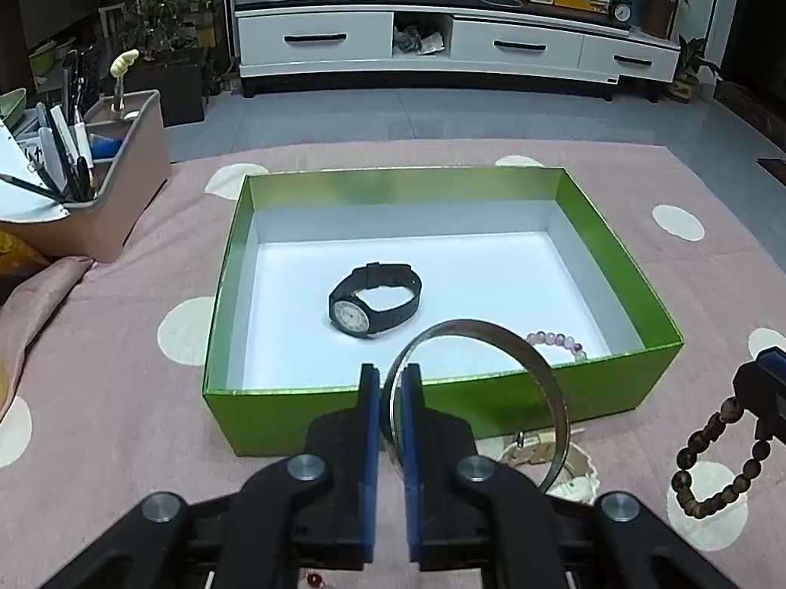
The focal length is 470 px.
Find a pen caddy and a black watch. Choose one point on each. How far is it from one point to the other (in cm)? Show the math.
Pen caddy: pixel (97, 226), depth ~ 35.7 cm
Black watch: pixel (350, 312), depth ~ 32.6 cm
Offset across the image ~ 24.0 cm
Depth offset = 35.7 - 32.6 = 3.1 cm
Straight-line distance = sqrt(offset across the image**2 + depth offset**2) = sqrt(24.0**2 + 3.1**2) = 24.2 cm
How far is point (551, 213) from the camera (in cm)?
41.7
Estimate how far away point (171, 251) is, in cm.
39.6
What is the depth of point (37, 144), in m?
0.35
